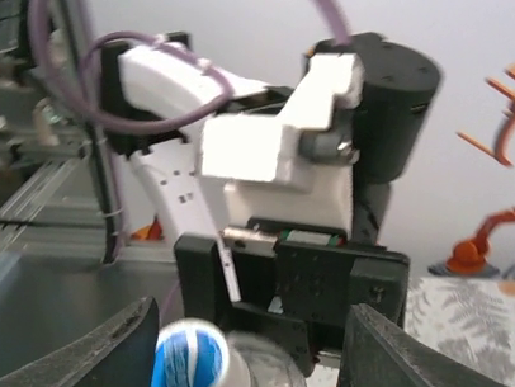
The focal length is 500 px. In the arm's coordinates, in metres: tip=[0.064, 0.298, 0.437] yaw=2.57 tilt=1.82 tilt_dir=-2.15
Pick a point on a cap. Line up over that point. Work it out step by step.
Cap: pixel (202, 378)
Where the gripper would land: (251, 380)
Gap right in the image ≈ -0.014 m
Gap up in the image ≈ -0.013 m
Image right, in the arm's axes = (cos(yaw), sin(yaw)) = (cos(2.57), sin(2.57)) = (-0.841, 0.541)
Image up, in the arm's axes = (-sin(yaw), cos(yaw)) = (-0.541, -0.841)
Move = gap right * image right + gap up * image up = -0.014 * (-0.841, 0.541) + (-0.013) * (-0.541, -0.841) = (0.019, 0.003) m
Target = tip + move = (0.064, 0.298) + (0.019, 0.003) = (0.083, 0.301) m
Length of the move = sqrt(0.019^2 + 0.003^2) = 0.019 m
Lined up before the move (within 0.02 m)? 0.019 < 0.02, so yes
